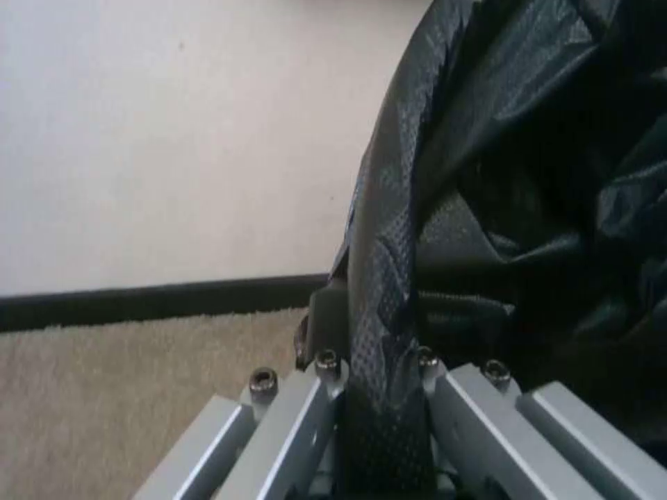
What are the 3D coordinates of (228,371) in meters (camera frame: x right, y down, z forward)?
(-0.158, 0.135, 0.519)

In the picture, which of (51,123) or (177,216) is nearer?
(51,123)

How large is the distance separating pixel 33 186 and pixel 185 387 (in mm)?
272

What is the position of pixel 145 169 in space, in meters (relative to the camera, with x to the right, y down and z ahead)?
(-0.235, -0.081, 0.425)

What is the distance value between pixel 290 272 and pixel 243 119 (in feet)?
0.72

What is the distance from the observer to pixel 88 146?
395 millimetres

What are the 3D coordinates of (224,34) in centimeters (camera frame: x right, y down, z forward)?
(-11.6, -17.9, 36.3)

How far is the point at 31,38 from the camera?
13.01 inches

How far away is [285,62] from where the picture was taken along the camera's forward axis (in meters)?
0.40

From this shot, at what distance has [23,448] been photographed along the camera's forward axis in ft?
1.40

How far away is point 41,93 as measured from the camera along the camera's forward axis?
35.7cm

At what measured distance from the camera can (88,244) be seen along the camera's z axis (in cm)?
46.7

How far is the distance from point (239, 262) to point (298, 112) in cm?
21.0

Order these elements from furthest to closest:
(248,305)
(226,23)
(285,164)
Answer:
(248,305), (285,164), (226,23)

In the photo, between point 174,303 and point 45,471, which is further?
point 174,303

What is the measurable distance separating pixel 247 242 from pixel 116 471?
277mm

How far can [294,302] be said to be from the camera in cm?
60.2

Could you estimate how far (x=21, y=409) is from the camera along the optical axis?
17.92 inches

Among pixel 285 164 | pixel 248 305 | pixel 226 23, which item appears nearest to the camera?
pixel 226 23

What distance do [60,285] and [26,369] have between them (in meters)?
0.10

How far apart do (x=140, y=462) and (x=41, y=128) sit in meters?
0.32

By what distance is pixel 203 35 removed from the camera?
359 mm

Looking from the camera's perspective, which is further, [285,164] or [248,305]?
[248,305]
